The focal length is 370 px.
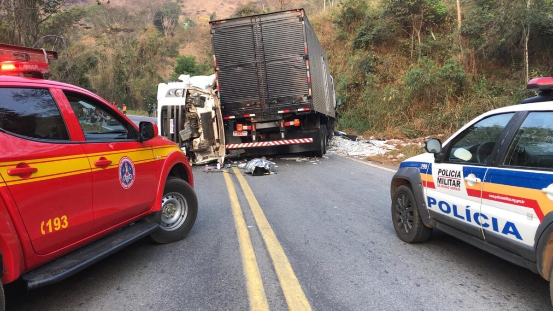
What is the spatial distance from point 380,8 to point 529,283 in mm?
21302

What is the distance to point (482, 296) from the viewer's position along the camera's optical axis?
311 centimetres

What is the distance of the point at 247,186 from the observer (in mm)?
8023

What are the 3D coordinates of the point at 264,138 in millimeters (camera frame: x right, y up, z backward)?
(-382, 518, -11695)

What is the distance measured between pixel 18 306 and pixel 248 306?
1950 mm

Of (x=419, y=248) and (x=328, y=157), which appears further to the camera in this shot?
(x=328, y=157)

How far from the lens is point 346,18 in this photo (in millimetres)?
25219

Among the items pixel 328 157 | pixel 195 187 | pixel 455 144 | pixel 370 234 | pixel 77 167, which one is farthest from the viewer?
pixel 328 157

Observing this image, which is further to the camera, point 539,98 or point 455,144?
point 455,144

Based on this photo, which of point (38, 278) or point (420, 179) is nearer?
point (38, 278)

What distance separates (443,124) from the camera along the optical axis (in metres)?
15.8

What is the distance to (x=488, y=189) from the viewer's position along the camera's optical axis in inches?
122

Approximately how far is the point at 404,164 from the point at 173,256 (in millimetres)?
2898

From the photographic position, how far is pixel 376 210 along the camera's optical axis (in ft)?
19.3

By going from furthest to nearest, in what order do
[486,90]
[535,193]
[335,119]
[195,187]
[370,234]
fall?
[335,119]
[486,90]
[195,187]
[370,234]
[535,193]

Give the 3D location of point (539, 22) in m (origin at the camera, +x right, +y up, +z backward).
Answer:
(9.95, 5.01, -14.14)

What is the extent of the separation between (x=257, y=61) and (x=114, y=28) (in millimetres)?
63756

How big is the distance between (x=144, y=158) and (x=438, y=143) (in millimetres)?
3106

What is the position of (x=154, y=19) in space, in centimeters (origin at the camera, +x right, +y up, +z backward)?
(-2593, 2891, -7931)

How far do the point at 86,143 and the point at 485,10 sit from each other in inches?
702

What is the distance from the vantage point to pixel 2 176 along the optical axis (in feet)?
8.06

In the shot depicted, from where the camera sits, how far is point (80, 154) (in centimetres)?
319

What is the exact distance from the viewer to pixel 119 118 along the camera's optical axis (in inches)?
158
